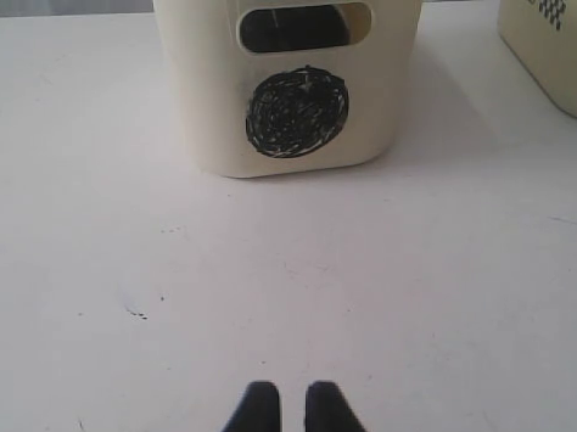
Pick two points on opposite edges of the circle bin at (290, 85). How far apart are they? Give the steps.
Real size: about 14.9 cm
Opposite edges: (174, 88), (405, 88)
Size in the image = 405 - 174 = 231 px
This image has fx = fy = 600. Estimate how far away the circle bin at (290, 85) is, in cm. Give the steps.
Distance = focal length * real size / size in the image = 600 * 14.9 / 231 = 38.7 cm
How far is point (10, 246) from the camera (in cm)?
36.2
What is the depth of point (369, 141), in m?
0.408
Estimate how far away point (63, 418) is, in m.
0.270
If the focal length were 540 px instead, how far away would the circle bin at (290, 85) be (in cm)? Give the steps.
Distance = focal length * real size / size in the image = 540 * 14.9 / 231 = 34.8 cm
